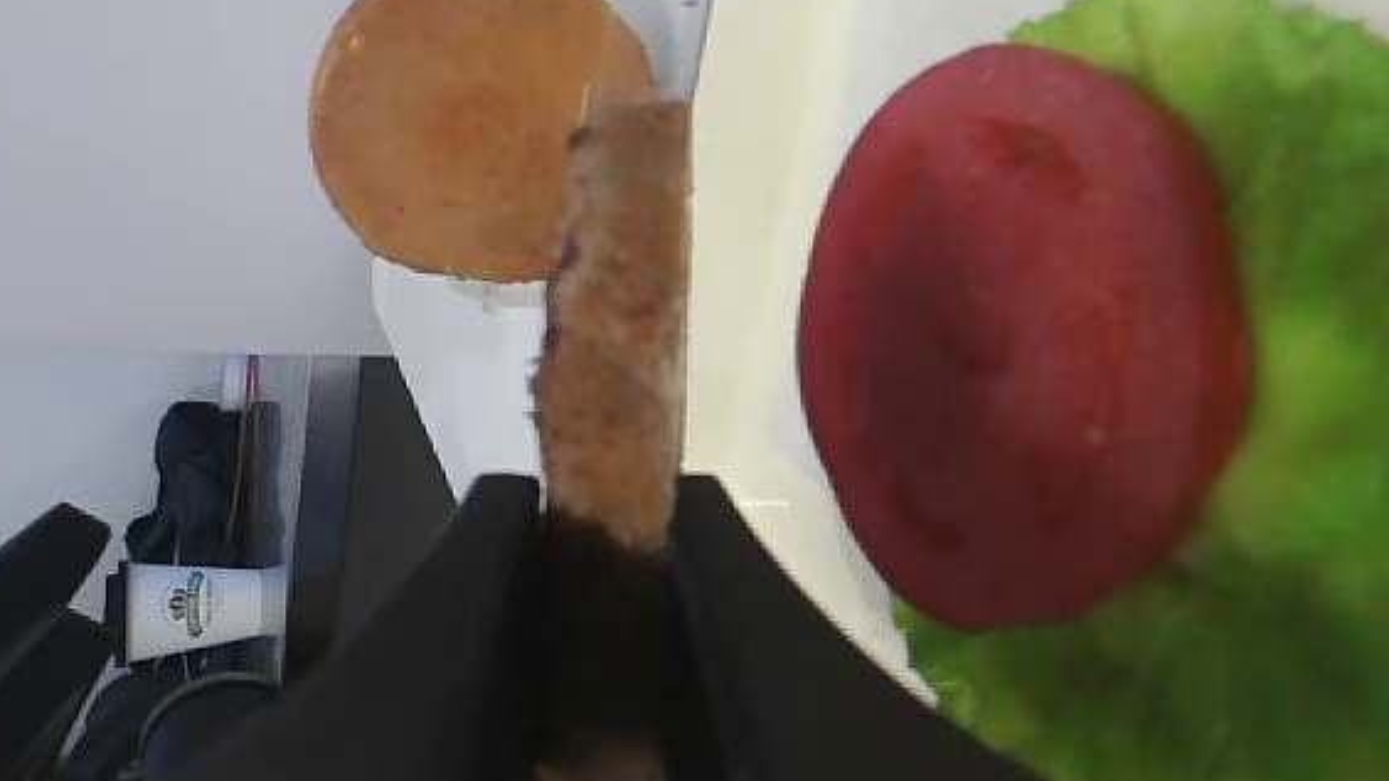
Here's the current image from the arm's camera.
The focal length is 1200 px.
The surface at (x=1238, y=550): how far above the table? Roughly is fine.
Its height is 2 centimeters.
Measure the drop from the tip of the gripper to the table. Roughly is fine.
I'd estimate 9 centimeters.
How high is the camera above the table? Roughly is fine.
The camera is at 14 centimeters.
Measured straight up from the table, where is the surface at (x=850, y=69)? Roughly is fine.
Its height is 0 centimeters.
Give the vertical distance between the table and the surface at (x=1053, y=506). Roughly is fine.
Its height is 3 centimeters.
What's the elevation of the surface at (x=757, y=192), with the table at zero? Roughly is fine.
It's 0 centimeters up.
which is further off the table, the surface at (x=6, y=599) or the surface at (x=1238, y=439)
The surface at (x=6, y=599) is higher.
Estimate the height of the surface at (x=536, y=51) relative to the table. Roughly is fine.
It's 4 centimeters up.
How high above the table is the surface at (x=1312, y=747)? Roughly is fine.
Its height is 2 centimeters.
